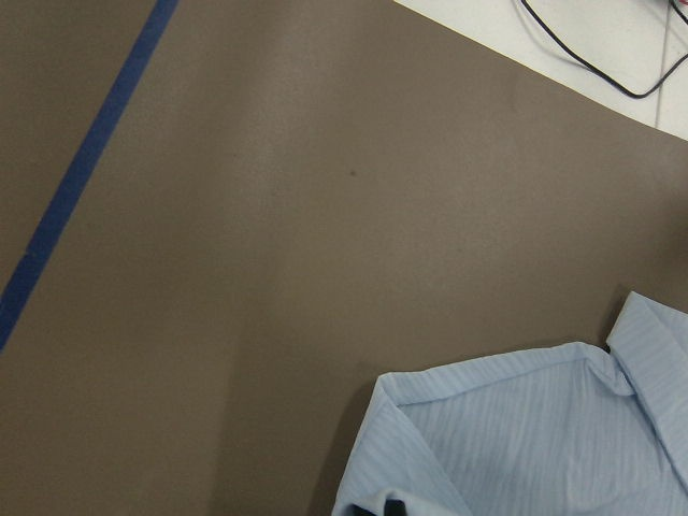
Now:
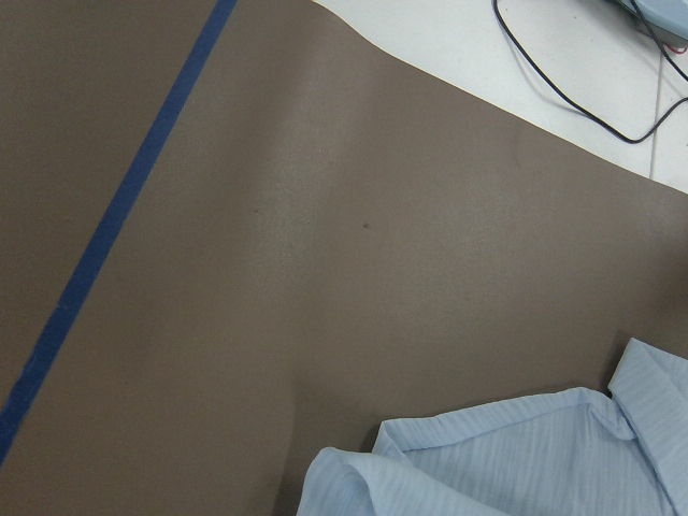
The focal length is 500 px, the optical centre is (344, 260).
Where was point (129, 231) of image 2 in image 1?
[99, 176]
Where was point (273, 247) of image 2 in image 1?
[254, 195]
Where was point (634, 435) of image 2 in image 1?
[633, 391]
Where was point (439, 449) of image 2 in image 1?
[429, 404]
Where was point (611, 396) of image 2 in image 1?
[609, 351]
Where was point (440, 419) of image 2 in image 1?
[430, 374]
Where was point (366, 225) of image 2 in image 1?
[352, 172]
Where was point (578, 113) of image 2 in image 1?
[582, 67]
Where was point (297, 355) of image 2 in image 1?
[279, 307]
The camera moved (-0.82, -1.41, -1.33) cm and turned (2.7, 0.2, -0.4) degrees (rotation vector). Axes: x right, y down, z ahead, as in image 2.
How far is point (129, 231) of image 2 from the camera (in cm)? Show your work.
In image 1: (99, 176)
Lens distortion: small
Without the rotation = (99, 176) rotated by (-2.7, -0.2, 0.4) degrees = (99, 198)
Shift in y = 198 - 231 = -33 px
Pixels from centre = 198 - 260 = -62 px
Depth = (focal length × move down - pixels from centre × move ahead) / shift = (500 × (-1.41) - (-62) × (-1.33)) / (-33) = (-705 - 82.46) / (-33) = -787.46 / (-33) = 23.9 cm
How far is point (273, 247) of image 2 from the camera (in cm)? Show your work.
In image 1: (254, 195)
Lens distortion: small
Without the rotation = (254, 195) rotated by (-2.7, -0.2, 0.4) degrees = (253, 218)
Shift in y = 218 - 247 = -29 px
Pixels from centre = 218 - 260 = -42 px
Depth = (focal length × move down - pixels from centre × move ahead) / shift = (500 × (-1.41) - (-42) × (-1.33)) / (-29) = (-705 - 55.86) / (-29) = -760.86 / (-29) = 26.2 cm
